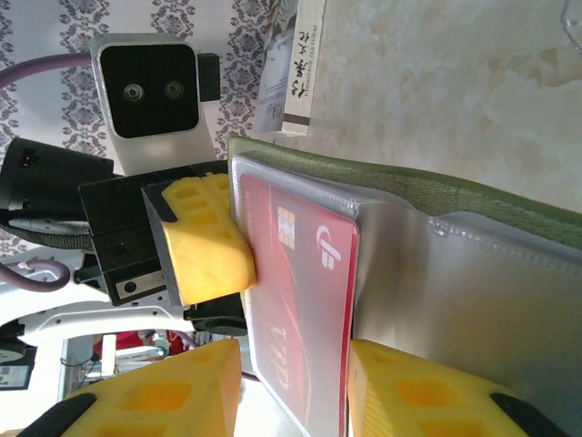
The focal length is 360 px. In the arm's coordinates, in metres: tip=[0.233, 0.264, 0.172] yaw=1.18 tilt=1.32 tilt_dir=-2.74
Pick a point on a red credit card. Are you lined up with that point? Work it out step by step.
Red credit card: at (305, 282)
Going straight down, the gripper lands: right of the picture
Gap right in the picture ≈ -0.004 m
Gap up in the picture ≈ 0.020 m
Picture right, in the arm's axes = (cos(yaw), sin(yaw)) = (cos(1.18), sin(1.18)) = (0.381, 0.925)
Picture up, in the arm's axes = (-sin(yaw), cos(yaw)) = (-0.925, 0.381)
Move = gap right × picture right + gap up × picture up = -0.004 × (0.381, 0.925) + 0.020 × (-0.925, 0.381) = (-0.020, 0.004) m
Target = tip + move = (0.233, 0.264) + (-0.020, 0.004) = (0.213, 0.268) m
Distance to move = √((-0.020)² + 0.004²) = 0.02040 m
Lined up (within 0.02 m)? 0.02040 ≥ 0.02, so no
